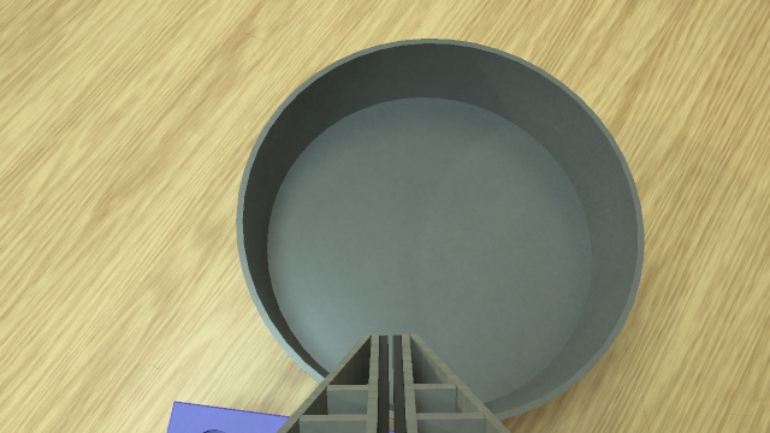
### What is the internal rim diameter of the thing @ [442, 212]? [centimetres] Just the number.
14.2

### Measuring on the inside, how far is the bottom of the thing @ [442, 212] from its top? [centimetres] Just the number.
3.5

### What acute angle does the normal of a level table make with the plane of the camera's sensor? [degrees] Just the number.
70

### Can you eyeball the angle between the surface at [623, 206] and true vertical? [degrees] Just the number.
3

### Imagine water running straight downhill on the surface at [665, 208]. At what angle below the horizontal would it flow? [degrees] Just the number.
0

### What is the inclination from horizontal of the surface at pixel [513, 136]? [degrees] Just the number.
0

